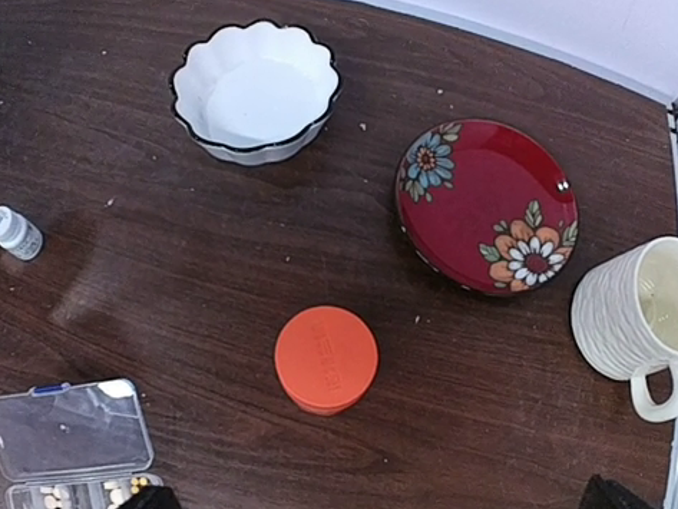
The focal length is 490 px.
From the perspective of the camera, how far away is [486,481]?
1.035ft

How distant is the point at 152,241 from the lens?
1.198 ft

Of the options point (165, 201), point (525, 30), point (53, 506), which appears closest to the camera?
point (53, 506)

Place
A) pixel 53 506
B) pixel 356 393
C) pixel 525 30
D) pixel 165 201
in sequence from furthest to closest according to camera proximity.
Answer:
pixel 525 30
pixel 165 201
pixel 53 506
pixel 356 393

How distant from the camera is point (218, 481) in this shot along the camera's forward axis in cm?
30.7

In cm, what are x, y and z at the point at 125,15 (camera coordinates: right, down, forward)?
(-23.6, -25.8, 45.2)

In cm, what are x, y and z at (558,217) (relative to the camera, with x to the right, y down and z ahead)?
(18.5, -3.2, 38.1)

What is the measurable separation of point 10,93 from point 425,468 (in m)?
0.52

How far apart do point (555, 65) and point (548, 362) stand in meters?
0.32

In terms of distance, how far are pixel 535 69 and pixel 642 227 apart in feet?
0.64

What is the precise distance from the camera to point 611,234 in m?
0.39

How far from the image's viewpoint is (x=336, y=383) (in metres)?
0.23

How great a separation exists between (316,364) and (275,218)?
0.17 metres

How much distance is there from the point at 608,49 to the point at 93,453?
2.061ft

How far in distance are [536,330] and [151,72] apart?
41.6 centimetres

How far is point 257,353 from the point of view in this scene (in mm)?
340

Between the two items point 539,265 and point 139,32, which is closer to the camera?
point 539,265

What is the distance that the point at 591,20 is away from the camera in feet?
1.42

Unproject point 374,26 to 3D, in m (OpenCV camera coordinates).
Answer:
(0.034, -0.232, 0.459)

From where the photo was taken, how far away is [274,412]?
0.33m

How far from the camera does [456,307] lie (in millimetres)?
361

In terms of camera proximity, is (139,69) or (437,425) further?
(139,69)

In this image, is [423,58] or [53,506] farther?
[423,58]
